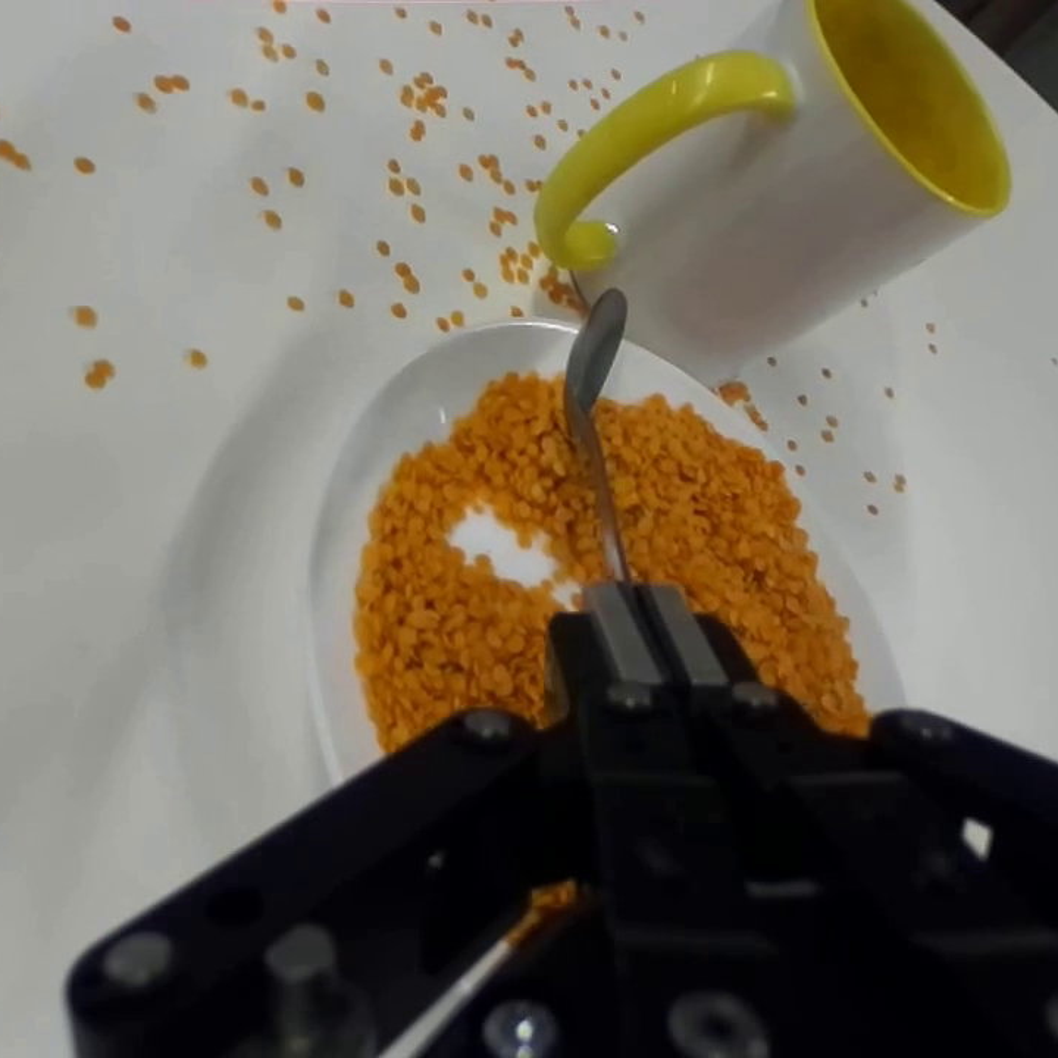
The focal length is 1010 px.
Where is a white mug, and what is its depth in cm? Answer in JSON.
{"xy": [738, 244], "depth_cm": 27.0}
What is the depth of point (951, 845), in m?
0.09
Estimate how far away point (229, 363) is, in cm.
22.9
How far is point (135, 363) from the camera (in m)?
0.22
